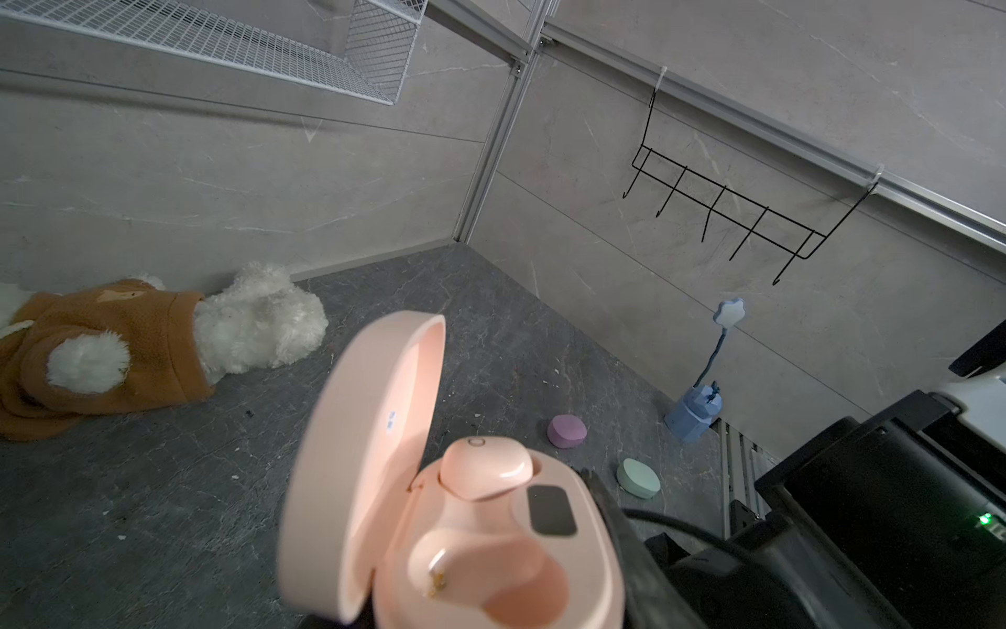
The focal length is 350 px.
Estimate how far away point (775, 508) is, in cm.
16.9
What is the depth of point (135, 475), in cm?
29.5
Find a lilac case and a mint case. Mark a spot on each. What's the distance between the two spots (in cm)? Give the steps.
Lilac case: at (566, 431), depth ≈ 50.5 cm
Mint case: at (638, 477), depth ≈ 49.6 cm
Offset in the image plane ≈ 11.5 cm
Depth offset = 50.5 − 49.6 = 0.9 cm
Straight-line distance = √(offset in the image plane² + depth offset²) = √(11.5² + 0.9²) = 11.5 cm
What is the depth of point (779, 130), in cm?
58.2
